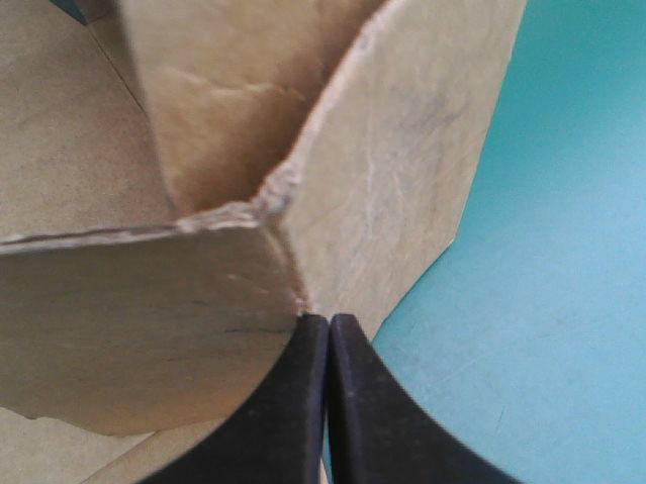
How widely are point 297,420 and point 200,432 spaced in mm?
178

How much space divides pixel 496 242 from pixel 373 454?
222 mm

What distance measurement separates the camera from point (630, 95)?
12.20 inches

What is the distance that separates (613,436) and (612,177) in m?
0.14

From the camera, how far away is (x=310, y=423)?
7.6cm

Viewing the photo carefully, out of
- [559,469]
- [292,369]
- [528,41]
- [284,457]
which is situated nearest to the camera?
[284,457]

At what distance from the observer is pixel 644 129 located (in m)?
0.30

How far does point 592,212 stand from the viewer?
277 millimetres

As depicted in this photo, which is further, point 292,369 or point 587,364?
point 587,364

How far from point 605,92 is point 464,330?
0.606ft

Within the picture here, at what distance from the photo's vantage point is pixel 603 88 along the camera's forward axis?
1.027 ft

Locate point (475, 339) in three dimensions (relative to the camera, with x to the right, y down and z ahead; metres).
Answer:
(0.075, 0.047, 0.248)

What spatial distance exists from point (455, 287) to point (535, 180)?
0.08 metres

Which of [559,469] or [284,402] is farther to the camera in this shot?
[559,469]

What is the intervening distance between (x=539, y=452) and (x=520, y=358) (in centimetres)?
4.1

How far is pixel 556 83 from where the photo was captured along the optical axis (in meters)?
0.32

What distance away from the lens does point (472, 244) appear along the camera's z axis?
0.884ft

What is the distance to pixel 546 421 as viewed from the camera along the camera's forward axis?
232 millimetres

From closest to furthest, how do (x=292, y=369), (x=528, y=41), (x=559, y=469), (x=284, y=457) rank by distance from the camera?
(x=284, y=457) < (x=292, y=369) < (x=559, y=469) < (x=528, y=41)

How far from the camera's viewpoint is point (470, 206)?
27.9 cm

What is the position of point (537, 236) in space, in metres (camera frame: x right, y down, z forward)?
(0.115, -0.003, 0.271)

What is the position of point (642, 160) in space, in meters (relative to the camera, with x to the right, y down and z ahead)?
(0.185, -0.048, 0.290)

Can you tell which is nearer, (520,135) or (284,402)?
(284,402)
